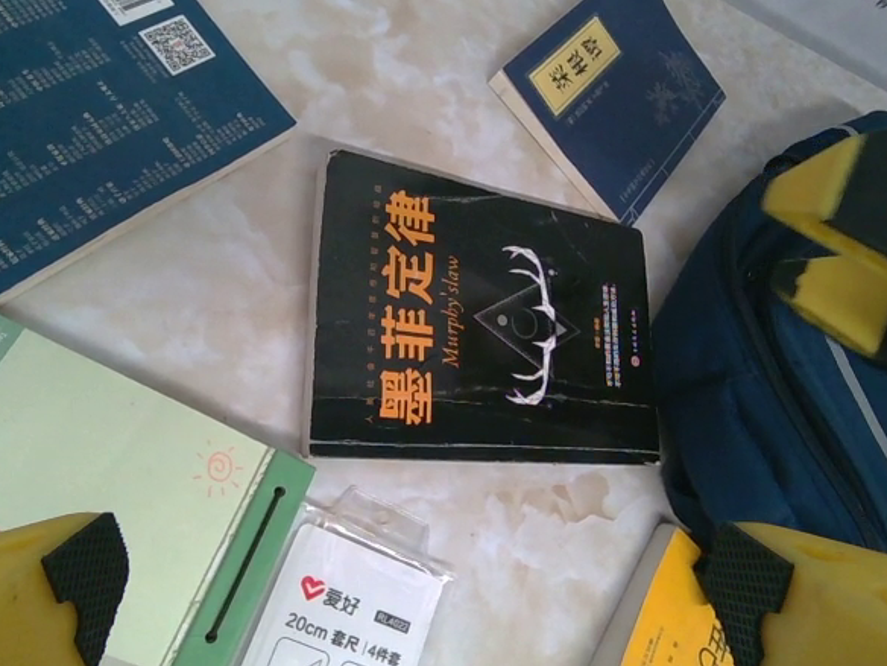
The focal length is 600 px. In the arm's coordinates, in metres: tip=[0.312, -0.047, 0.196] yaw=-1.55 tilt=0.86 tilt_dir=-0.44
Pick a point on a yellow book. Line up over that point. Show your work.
Yellow book: at (661, 643)
Going straight down, the gripper lands at: (226, 523)
Error right in the image ≈ 0.229 m
Error up in the image ≈ -0.063 m
Image right, in the arm's axes = (cos(yaw), sin(yaw)) = (cos(-1.55), sin(-1.55)) = (0.021, -1.000)
Image up, in the arm's axes = (-sin(yaw), cos(yaw)) = (1.000, 0.021)
Move = error right × image right + error up × image up = 0.229 × (0.021, -1.000) + (-0.063) × (1.000, 0.021) = (-0.058, -0.230) m
New position = tip + move = (0.312, -0.047) + (-0.058, -0.230) = (0.254, -0.277) m
Distance to move = √((-0.058)² + (-0.230)²) = 0.237 m
Already lined up (within 0.02 m)? 0.237 ≥ 0.02, so no
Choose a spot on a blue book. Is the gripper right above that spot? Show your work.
Blue book: at (97, 98)
Going straight down, the gripper lands at: (226, 523)
Error right in the image ≈ -0.071 m
Error up in the image ≈ 0.176 m
Image right, in the arm's axes = (cos(yaw), sin(yaw)) = (cos(-1.55), sin(-1.55)) = (0.021, -1.000)
Image up, in the arm's axes = (-sin(yaw), cos(yaw)) = (1.000, 0.021)
Move = error right × image right + error up × image up = -0.071 × (0.021, -1.000) + 0.176 × (1.000, 0.021) = (0.175, 0.075) m
New position = tip + move = (0.312, -0.047) + (0.175, 0.075) = (0.487, 0.028) m
Distance to move = √(0.175² + 0.075²) = 0.190 m
Lined up (within 0.02 m)? 0.190 ≥ 0.02, so no
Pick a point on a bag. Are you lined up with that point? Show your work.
Bag: at (785, 431)
Going straight down, the gripper lands at: (226, 523)
Error right in the image ≈ 0.273 m
Error up in the image ≈ 0.045 m
Image right, in the arm's axes = (cos(yaw), sin(yaw)) = (cos(-1.55), sin(-1.55)) = (0.021, -1.000)
Image up, in the arm's axes = (-sin(yaw), cos(yaw)) = (1.000, 0.021)
Move = error right × image right + error up × image up = 0.273 × (0.021, -1.000) + 0.045 × (1.000, 0.021) = (0.051, -0.272) m
New position = tip + move = (0.312, -0.047) + (0.051, -0.272) = (0.363, -0.319) m
Distance to move = √(0.051² + (-0.272)²) = 0.277 m
Lined up (within 0.02 m)? 0.277 ≥ 0.02, so no
